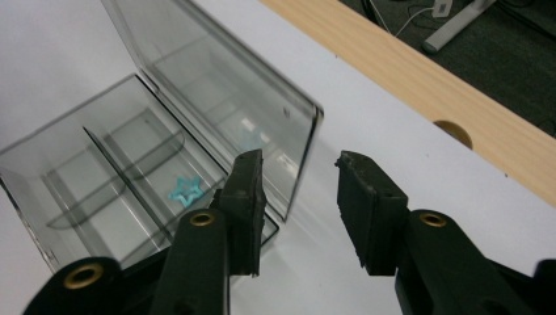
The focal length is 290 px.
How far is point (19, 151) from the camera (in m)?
0.22
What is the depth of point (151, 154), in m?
0.24
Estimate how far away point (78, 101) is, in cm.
28.3
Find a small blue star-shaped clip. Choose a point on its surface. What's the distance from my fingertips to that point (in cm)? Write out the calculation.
Where the fingertips would meet: pixel (300, 173), depth ≈ 11.2 cm
Small blue star-shaped clip: pixel (188, 192), depth ≈ 24.2 cm
Forward = object depth - fingertip depth = 24.2 - 11.2 = 13.0 cm
Right of the fingertips ≈ -8.5 cm
Down from the fingertips ≈ 2.3 cm
Distance = √(forward² + right² + down²) = √(13.0² + (-8.5)² + 2.3²) = 15.7 cm
